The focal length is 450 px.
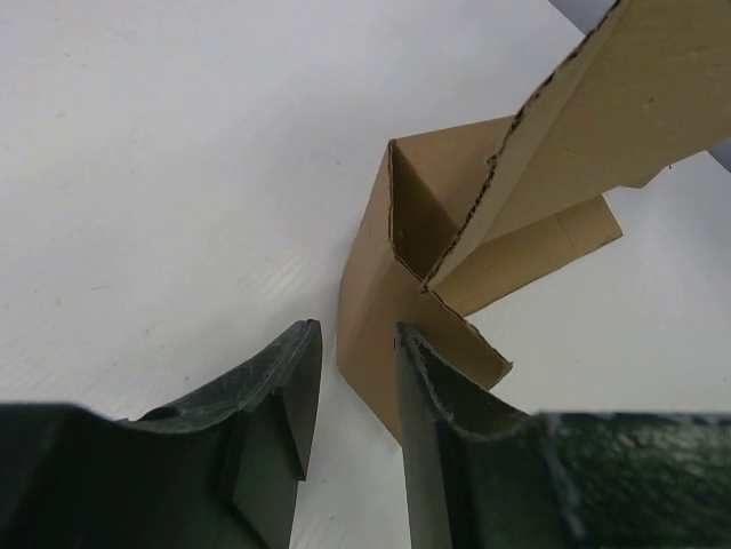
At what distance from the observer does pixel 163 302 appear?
195mm

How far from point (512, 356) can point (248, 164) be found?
187 mm

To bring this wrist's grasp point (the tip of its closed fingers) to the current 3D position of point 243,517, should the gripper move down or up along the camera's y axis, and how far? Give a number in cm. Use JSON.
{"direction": "down", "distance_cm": 2.1}

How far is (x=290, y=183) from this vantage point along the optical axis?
0.817 ft

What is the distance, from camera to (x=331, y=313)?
22.8cm

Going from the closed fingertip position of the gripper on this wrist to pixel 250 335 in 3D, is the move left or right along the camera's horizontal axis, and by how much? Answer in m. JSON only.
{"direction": "left", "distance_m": 0.050}

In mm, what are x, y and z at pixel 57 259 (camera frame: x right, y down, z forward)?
(-130, -8, 184)

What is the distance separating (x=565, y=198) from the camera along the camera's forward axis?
15.9 centimetres

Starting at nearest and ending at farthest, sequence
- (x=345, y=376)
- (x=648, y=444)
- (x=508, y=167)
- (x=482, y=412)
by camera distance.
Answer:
(x=648, y=444) → (x=482, y=412) → (x=508, y=167) → (x=345, y=376)

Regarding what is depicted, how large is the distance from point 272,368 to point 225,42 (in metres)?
0.25

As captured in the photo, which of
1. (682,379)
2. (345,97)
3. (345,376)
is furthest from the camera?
(682,379)

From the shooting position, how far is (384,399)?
189 millimetres

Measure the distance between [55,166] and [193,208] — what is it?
0.06 metres

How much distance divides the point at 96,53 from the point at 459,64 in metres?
0.26

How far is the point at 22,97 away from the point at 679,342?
44.5 centimetres

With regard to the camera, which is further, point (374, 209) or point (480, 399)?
point (374, 209)

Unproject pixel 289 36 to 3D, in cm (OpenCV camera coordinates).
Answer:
(-5.4, -16.2, 29.6)

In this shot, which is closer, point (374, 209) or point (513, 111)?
point (374, 209)

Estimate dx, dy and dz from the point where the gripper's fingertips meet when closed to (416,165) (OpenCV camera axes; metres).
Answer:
(0.021, -0.058, 0.015)

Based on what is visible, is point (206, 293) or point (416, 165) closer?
point (416, 165)

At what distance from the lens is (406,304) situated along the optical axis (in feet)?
0.48

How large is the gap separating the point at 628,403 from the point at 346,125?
26.0cm

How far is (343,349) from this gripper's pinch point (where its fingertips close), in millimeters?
45

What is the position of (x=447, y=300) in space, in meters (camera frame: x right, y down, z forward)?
(0.044, 0.012, 0.255)

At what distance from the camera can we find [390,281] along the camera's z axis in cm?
14.5

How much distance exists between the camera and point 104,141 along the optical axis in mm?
213

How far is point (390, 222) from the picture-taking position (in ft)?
0.49
